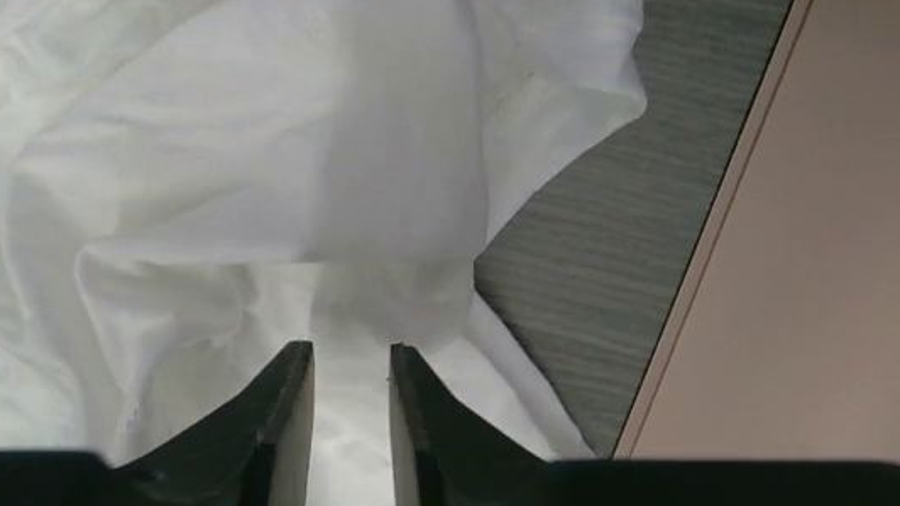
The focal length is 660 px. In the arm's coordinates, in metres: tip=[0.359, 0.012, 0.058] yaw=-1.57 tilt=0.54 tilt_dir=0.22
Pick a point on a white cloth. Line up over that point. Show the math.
White cloth: pixel (186, 124)
Spot straight below the gripper: (359, 327)
Error right in the image: about -0.038 m
Error up in the image: about 0.050 m
Image right, in the arm's axes = (cos(yaw), sin(yaw)) = (cos(-1.57), sin(-1.57)) = (0.001, -1.000)
Image up, in the arm's axes = (-sin(yaw), cos(yaw)) = (1.000, 0.001)
Move = error right * image right + error up * image up = -0.038 * (0.001, -1.000) + 0.050 * (1.000, 0.001) = (0.050, 0.038) m
Target = tip + move = (0.359, 0.012) + (0.050, 0.038) = (0.409, 0.050) m
Distance to move = sqrt(0.050^2 + 0.038^2) = 0.063 m
Already lined up (within 0.02 m)? 0.063 >= 0.02, so no
